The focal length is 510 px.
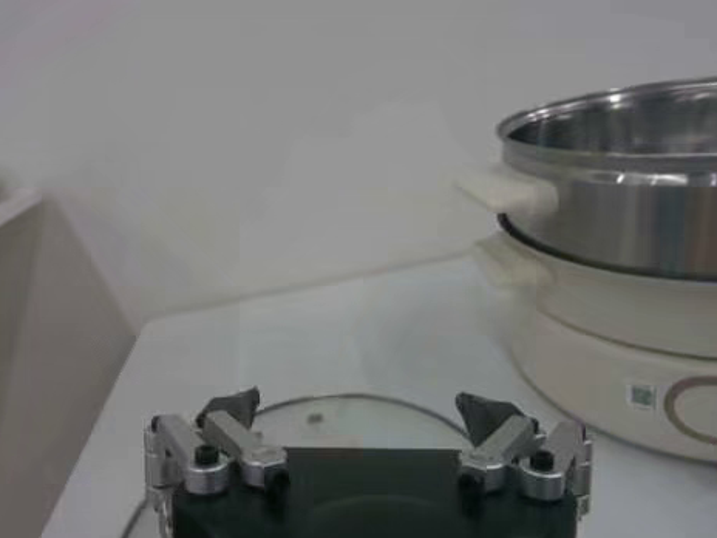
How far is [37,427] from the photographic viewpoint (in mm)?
724

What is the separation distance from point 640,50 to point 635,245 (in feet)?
1.517

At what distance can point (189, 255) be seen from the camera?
663mm

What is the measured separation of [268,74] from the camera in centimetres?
59.4

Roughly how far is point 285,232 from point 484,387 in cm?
33.4

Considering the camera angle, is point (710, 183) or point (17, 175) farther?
point (17, 175)

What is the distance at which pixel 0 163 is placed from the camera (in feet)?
1.918

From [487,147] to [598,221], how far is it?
36.8 cm

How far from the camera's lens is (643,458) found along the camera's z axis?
1.204 feet

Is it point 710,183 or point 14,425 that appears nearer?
point 710,183

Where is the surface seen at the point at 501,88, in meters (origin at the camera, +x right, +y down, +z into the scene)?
(0.176, -0.221, 0.639)

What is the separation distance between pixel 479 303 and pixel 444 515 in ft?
1.573

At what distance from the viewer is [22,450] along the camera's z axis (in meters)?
0.734

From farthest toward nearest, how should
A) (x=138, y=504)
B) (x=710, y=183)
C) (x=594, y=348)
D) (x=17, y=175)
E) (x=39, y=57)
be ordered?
(x=17, y=175) → (x=39, y=57) → (x=138, y=504) → (x=594, y=348) → (x=710, y=183)

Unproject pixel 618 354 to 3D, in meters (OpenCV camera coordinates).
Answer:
(0.176, 0.058, 0.349)

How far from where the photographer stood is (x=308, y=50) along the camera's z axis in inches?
23.23

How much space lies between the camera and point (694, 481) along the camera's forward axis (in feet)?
1.125

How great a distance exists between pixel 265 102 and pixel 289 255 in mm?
196

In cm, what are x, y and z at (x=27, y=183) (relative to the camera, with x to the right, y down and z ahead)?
(-40.0, -10.3, 59.7)

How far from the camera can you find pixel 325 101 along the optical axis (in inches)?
24.19

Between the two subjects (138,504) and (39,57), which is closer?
(138,504)

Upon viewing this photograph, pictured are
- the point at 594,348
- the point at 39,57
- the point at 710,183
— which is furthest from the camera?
the point at 39,57

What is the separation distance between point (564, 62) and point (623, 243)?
413 millimetres
